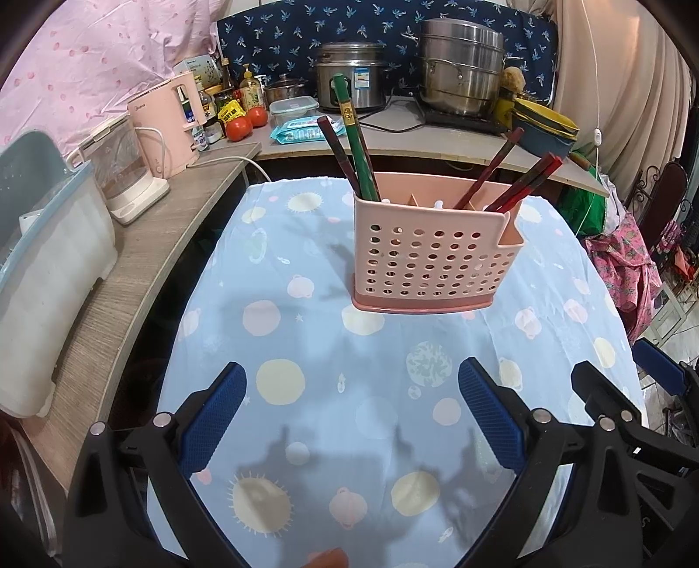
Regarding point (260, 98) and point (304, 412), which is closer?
point (304, 412)

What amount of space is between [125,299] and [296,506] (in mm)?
346

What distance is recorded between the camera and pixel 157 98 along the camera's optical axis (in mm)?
378

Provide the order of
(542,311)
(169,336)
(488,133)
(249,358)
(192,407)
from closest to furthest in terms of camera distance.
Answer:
(192,407), (249,358), (542,311), (169,336), (488,133)

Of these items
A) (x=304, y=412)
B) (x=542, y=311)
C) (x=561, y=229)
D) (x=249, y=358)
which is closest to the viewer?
(x=304, y=412)

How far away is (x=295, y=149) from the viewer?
0.600 meters

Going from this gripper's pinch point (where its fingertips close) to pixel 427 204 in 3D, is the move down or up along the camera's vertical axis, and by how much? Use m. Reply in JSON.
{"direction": "up", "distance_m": 0.121}

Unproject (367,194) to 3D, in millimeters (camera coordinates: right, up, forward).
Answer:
(15, 74, 217)

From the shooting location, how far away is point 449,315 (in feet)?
1.014

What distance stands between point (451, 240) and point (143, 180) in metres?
0.612

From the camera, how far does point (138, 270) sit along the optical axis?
1.052 ft

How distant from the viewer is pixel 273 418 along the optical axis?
0.241 meters

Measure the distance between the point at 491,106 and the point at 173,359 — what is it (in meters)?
1.030

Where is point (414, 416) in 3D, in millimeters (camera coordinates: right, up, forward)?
(64, -132, 240)

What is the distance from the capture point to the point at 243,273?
0.359 meters

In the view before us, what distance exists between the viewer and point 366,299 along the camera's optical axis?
0.311m

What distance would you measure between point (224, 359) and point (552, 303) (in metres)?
0.448

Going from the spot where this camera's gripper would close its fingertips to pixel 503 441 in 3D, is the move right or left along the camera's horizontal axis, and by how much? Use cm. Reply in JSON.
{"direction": "right", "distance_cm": 5.0}

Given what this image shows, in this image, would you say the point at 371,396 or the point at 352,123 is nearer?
the point at 352,123

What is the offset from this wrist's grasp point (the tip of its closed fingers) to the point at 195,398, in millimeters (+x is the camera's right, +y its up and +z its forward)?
(-52, -4, -57)

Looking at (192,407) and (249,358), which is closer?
(192,407)

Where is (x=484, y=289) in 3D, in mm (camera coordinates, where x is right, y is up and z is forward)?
(162, -6, 296)

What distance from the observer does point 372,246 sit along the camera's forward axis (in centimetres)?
24.9

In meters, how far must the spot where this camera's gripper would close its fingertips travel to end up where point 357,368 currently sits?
0.154

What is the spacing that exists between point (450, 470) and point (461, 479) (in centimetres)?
1.6

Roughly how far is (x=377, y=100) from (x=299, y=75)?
44.2 cm

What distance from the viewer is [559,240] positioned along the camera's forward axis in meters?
0.402
